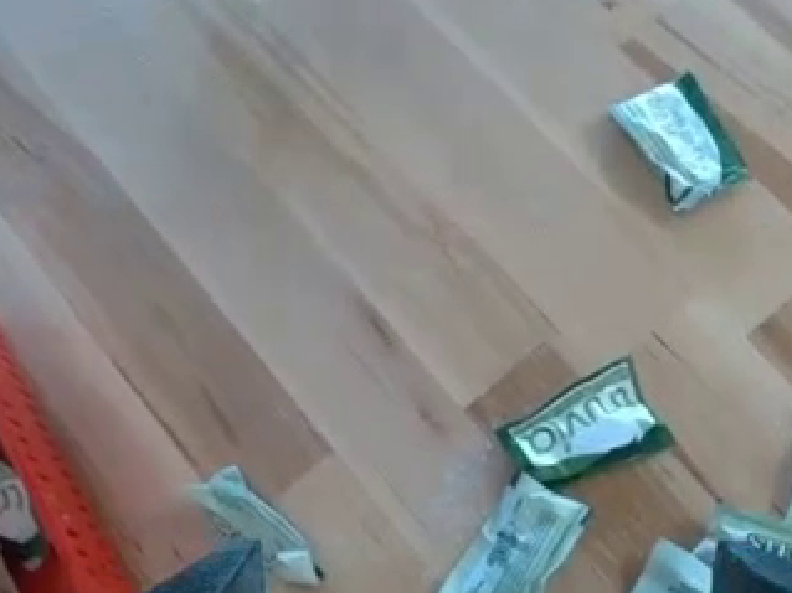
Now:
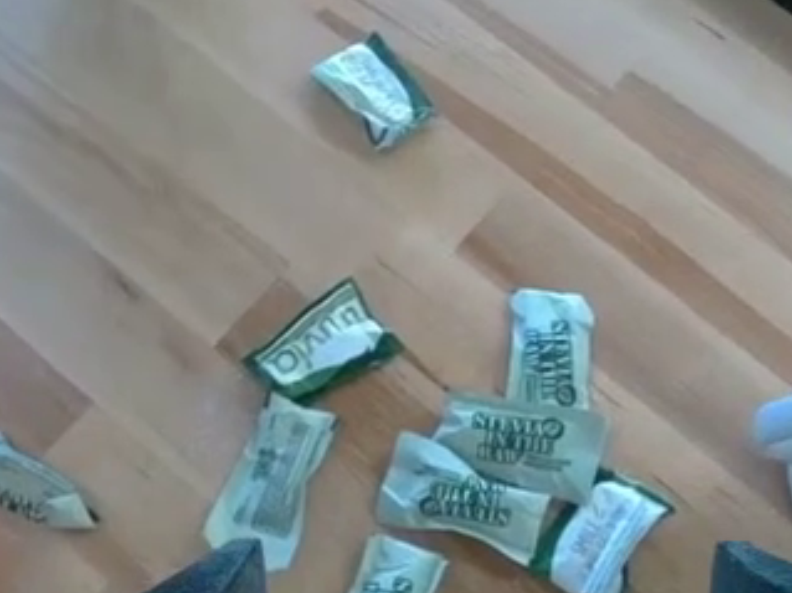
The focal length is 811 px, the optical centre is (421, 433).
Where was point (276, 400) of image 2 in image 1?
[526, 481]
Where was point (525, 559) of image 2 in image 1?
out of view
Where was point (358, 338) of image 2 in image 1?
[626, 425]
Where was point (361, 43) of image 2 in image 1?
[670, 84]
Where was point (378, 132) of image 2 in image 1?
[679, 191]
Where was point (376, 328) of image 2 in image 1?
[647, 417]
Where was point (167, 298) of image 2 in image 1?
[423, 350]
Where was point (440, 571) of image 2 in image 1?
out of view
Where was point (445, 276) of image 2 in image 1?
[733, 366]
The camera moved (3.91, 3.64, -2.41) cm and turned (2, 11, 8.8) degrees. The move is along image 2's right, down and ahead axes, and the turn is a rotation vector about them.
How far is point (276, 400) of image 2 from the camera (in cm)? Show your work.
Same point in image 1: (526, 481)
Lens distortion: small
Without the rotation = (526, 481) rotated by (-2, -11, -8.8) degrees = (379, 504)
Disparity in y = 504 - 400 = 104 px
Pixels from centre = 504 - 433 = 71 px
Depth = (focal length × move down - pixels from centre × move ahead) / disparity = (811 × 3.64 - 71 × (-2.41)) / 104 = (2952.04 - (-171.11)) / 104 = 3123.15 / 104 = 30.0 cm
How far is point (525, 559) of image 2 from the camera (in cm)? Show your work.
Same point in image 1: out of view, so can't triangulate
Depth by eye ≈ 29.2 cm
